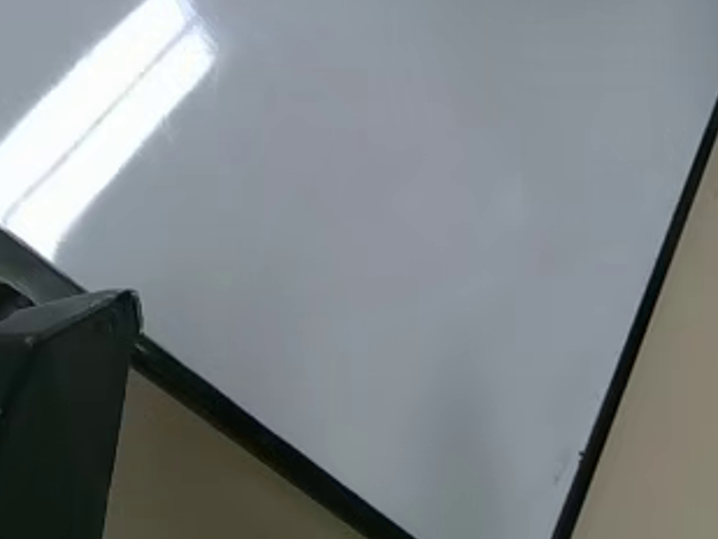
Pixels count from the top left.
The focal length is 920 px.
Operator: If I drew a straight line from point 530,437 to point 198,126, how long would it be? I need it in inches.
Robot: I'd say 4.1 inches.
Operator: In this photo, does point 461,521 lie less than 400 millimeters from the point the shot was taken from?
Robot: Yes.
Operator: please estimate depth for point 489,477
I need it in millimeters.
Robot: Around 206 millimeters.
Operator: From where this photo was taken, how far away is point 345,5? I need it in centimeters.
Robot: About 22.1 centimeters from the camera.
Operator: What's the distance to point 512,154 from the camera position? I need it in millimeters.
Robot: I'd say 236 millimeters.
